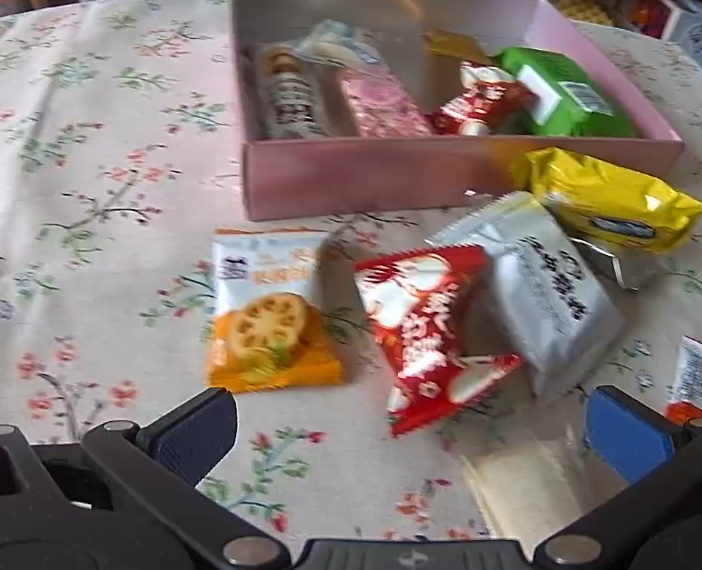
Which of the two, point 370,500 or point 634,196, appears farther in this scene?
point 634,196

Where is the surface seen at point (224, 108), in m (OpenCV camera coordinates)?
(-0.075, -0.101, 0.299)

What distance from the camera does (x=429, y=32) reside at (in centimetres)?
35.5

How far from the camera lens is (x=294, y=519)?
0.168m

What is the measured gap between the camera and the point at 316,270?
21.5 centimetres

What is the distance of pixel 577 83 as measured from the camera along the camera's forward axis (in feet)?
0.937

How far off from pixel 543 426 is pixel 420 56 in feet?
0.896

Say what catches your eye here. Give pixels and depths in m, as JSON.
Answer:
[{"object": "yellow packet", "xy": [614, 199], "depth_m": 0.209}, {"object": "pale flat packet", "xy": [533, 485], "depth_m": 0.162}, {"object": "pink box", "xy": [416, 188], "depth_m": 0.251}, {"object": "red packet", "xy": [434, 331], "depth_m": 0.181}, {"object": "grey-white packet", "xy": [552, 302], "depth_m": 0.209}, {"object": "green pack", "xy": [563, 93], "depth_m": 0.278}]

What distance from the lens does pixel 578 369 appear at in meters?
0.210

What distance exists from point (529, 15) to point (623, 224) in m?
0.258

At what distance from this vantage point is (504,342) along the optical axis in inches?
8.28

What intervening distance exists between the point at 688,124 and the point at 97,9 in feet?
1.611

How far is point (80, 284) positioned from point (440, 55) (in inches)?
9.93

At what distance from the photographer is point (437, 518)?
0.171 meters

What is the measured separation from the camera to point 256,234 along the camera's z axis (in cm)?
23.0

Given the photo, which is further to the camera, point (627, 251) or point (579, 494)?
point (627, 251)

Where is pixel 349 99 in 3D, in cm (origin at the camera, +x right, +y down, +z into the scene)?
(-0.2, -9.7, 27.4)
